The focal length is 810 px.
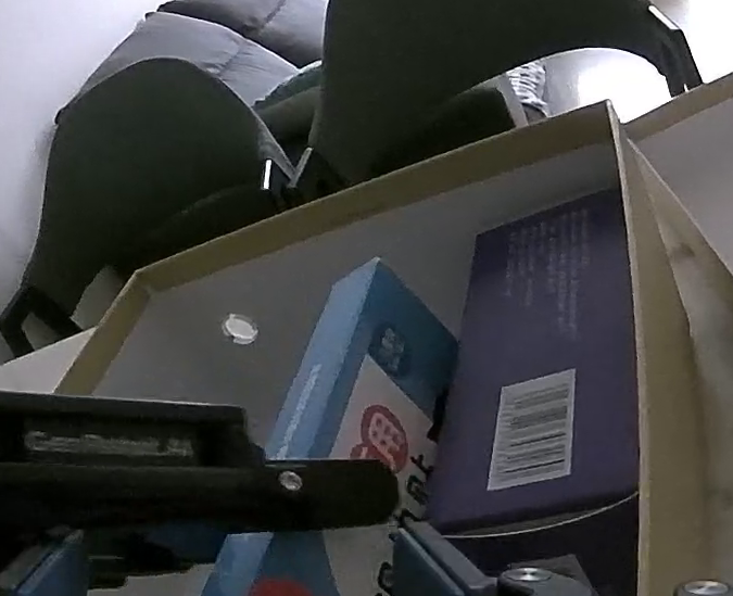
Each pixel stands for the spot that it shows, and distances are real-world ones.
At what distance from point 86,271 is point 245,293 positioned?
0.947m

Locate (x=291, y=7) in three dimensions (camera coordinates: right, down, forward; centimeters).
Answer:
(-18.8, -80.8, 215.1)

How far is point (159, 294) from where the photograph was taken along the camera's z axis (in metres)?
0.394

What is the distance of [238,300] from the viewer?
0.387 meters

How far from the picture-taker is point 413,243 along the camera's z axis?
339 mm

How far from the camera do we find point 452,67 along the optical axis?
97.0 cm

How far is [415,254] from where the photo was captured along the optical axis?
0.340 meters

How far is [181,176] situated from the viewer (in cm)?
116.4

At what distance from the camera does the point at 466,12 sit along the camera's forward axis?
945 mm

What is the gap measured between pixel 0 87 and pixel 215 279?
1234 millimetres

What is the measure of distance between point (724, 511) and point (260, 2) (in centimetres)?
204.7

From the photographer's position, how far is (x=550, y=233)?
10.82 inches

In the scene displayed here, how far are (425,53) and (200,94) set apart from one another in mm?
357

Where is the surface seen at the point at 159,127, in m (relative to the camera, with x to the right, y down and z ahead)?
(-0.306, -0.259, 1.177)

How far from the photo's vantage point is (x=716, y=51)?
6.806ft

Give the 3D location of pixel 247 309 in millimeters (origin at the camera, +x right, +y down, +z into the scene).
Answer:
(-57, 6, 387)
